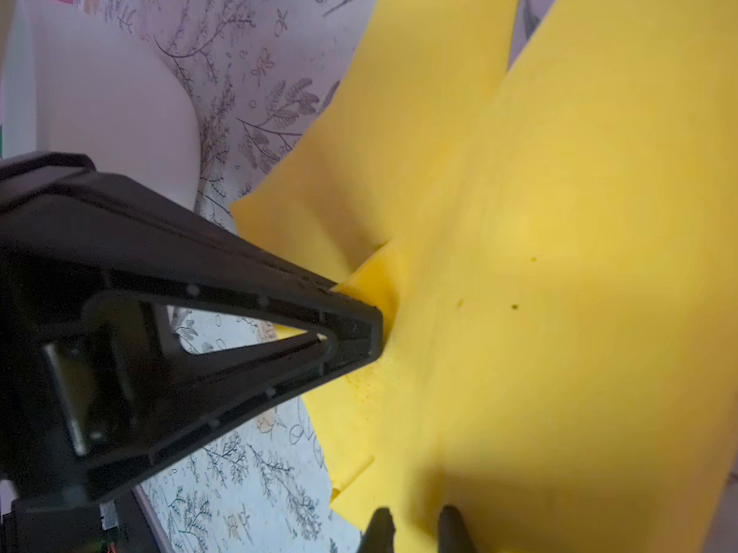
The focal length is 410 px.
Comparing the point at (203, 22) and the point at (101, 416), the smaller distance from the camera belongs to the point at (101, 416).
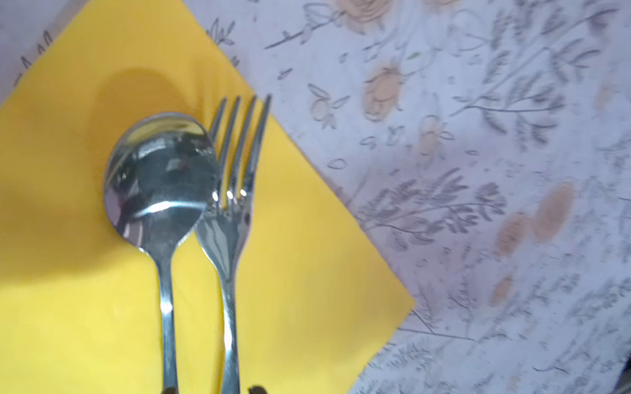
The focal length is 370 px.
Comparing the point at (312, 306) and the point at (118, 329), the smaller distance from the camera belongs to the point at (118, 329).
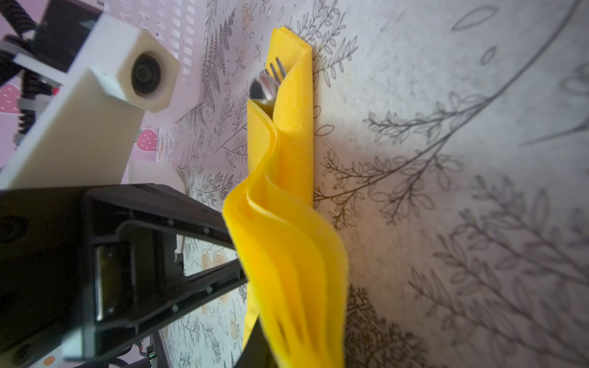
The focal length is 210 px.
Comparing the point at (186, 328) and the point at (59, 24), the smaller distance from the camera belongs to the point at (59, 24).
